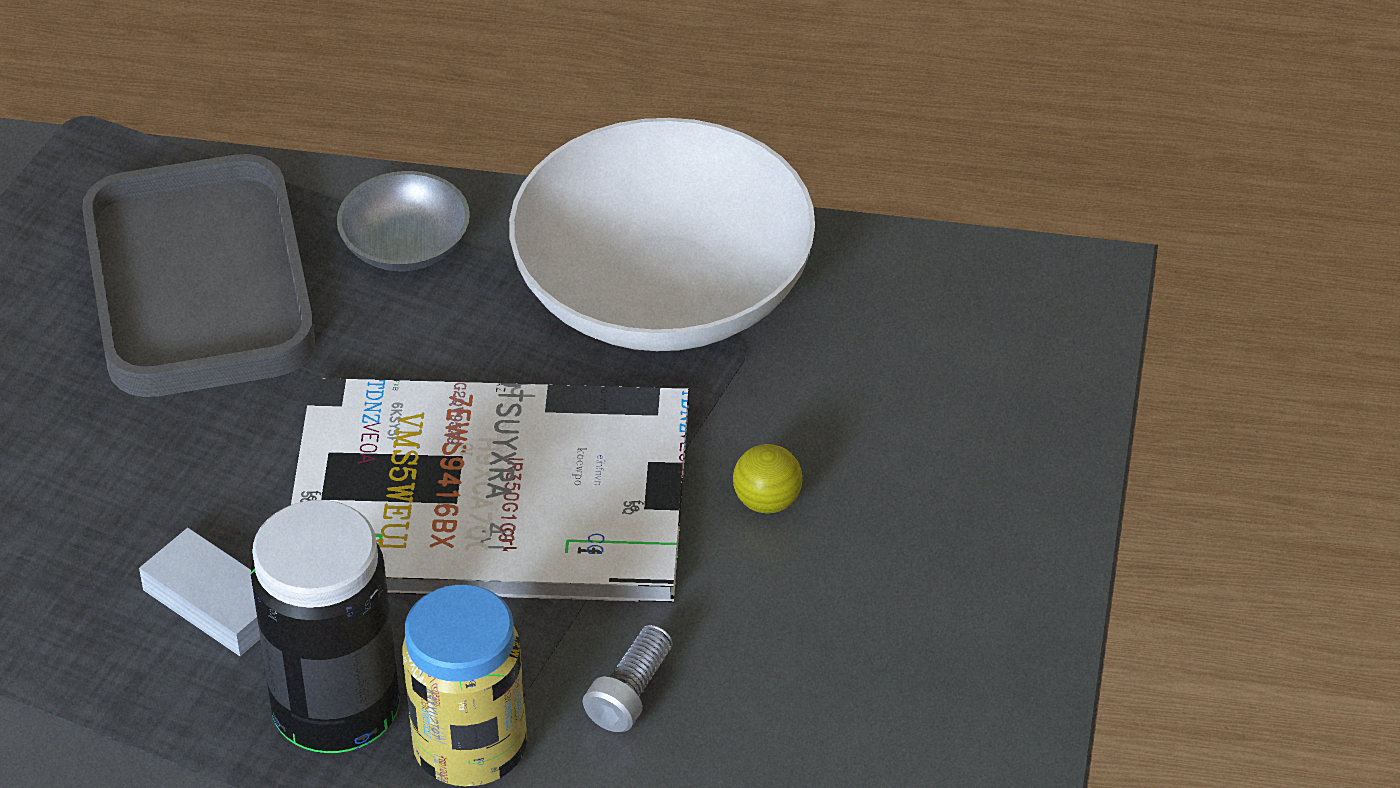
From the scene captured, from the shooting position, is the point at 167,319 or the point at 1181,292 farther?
the point at 1181,292

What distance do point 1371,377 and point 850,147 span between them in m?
0.502

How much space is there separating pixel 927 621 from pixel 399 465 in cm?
32.0

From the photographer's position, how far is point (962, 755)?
2128 mm

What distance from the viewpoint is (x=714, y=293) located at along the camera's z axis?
7.752ft

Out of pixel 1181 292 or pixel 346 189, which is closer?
pixel 346 189

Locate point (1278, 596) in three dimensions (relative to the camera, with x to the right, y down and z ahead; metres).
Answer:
(0.449, 0.157, 3.031)

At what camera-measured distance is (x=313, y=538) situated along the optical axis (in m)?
2.055

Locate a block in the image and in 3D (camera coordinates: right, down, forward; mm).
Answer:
(205, 589), at (-277, 110, 2190)

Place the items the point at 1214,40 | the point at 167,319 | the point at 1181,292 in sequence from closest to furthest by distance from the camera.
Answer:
the point at 167,319, the point at 1181,292, the point at 1214,40

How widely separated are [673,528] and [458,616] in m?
0.200

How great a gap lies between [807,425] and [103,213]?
468 millimetres

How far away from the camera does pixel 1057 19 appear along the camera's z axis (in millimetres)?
3490

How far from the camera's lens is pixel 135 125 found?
3.414m

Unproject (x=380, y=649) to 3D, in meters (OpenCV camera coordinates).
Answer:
(-0.171, 0.137, 2.090)

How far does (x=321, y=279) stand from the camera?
2382 millimetres

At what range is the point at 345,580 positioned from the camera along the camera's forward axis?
203.6 centimetres

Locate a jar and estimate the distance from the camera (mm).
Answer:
(325, 626), 2048 mm

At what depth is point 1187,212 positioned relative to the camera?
130.73 inches
